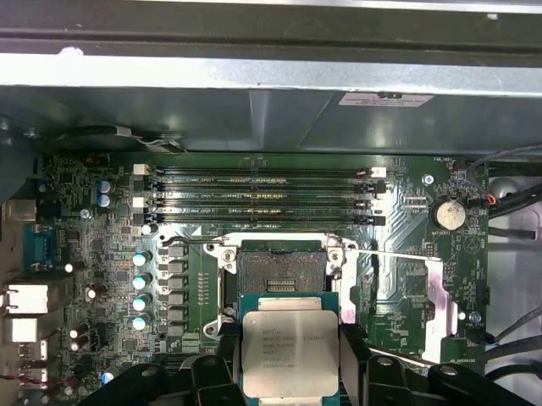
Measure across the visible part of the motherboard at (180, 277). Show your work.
Actual span: about 30.6 cm
Edges: (10, 281), (485, 271)
Apparent span = sqrt((485 - 10)^2 + (281 - 271)^2) = 475 px
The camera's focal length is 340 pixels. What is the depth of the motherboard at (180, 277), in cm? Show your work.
Distance = focal length * actual span / apparent span = 340 * 30.6 / 475 = 21.9 cm
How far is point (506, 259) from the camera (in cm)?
24.6
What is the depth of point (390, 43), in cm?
7.5
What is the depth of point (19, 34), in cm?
7.2
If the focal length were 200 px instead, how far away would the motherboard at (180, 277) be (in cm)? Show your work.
Distance = focal length * actual span / apparent span = 200 * 30.6 / 475 = 12.9 cm
